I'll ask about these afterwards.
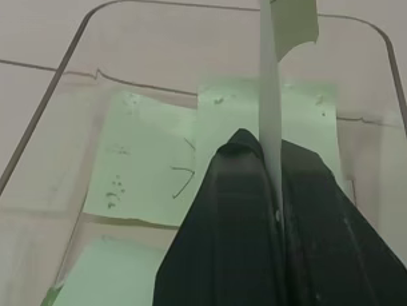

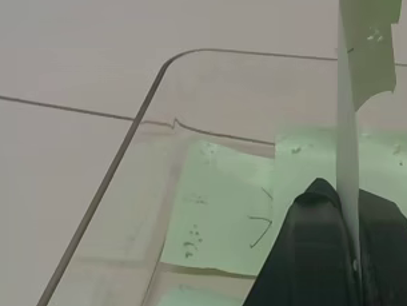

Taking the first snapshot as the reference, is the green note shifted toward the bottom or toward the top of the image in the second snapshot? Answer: Toward the bottom.
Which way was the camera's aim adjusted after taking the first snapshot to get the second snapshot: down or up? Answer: Up.
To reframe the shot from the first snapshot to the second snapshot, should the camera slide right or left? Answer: Left.
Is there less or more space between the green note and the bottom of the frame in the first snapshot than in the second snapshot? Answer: More.
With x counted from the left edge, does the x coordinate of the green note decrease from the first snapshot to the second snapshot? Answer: No.
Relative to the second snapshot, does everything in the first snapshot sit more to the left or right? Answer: Left.
